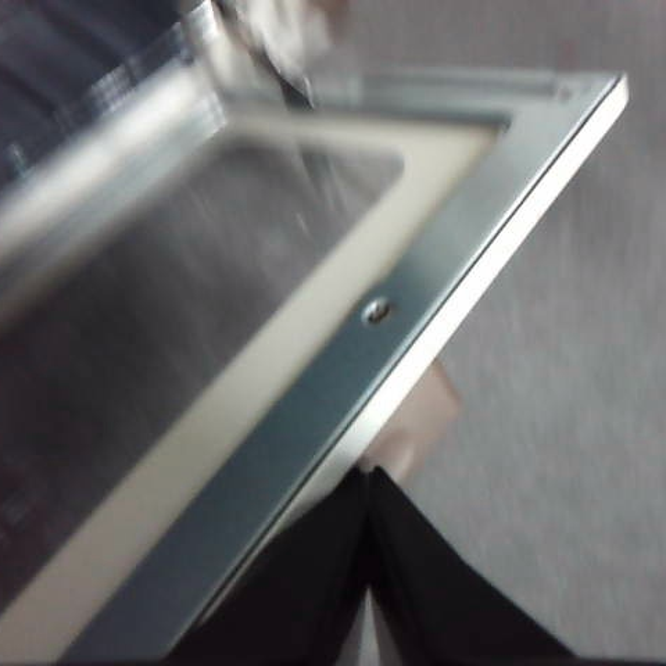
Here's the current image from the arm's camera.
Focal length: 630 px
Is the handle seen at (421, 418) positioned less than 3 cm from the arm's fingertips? Yes
